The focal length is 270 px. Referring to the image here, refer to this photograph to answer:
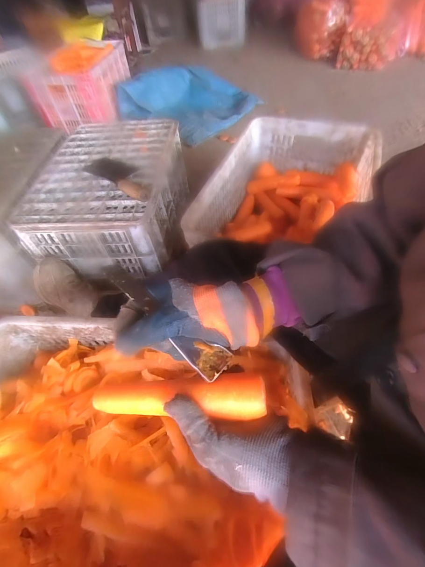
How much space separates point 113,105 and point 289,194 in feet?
3.56

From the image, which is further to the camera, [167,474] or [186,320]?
[167,474]

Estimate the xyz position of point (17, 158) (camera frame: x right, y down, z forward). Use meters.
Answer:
(-0.544, -0.350, 0.762)

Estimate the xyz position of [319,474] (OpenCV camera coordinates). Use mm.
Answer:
(81, 145, 207)

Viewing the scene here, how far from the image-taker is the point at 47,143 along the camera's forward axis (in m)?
0.82

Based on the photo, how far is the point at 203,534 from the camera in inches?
13.57

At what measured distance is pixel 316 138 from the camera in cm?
77.6

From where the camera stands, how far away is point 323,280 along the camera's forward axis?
264 millimetres

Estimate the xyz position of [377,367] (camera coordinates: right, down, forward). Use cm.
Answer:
(15.7, 8.0, 26.1)

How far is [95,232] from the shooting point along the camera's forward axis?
0.60m

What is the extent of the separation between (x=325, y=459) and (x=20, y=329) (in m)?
0.51

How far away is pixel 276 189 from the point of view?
83.6 cm

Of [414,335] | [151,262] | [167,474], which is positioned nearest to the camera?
[414,335]

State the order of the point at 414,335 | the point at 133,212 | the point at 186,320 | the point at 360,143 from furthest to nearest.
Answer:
the point at 360,143
the point at 133,212
the point at 186,320
the point at 414,335

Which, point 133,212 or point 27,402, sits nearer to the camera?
point 27,402

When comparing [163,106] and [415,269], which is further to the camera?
[163,106]

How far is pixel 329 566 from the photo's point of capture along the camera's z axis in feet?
0.61

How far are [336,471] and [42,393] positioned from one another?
0.45 m

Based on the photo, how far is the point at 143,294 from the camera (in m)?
0.29

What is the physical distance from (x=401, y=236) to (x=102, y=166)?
0.71 m

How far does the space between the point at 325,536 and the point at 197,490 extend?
21.9 cm

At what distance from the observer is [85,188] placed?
677 mm

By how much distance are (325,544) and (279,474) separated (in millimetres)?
48
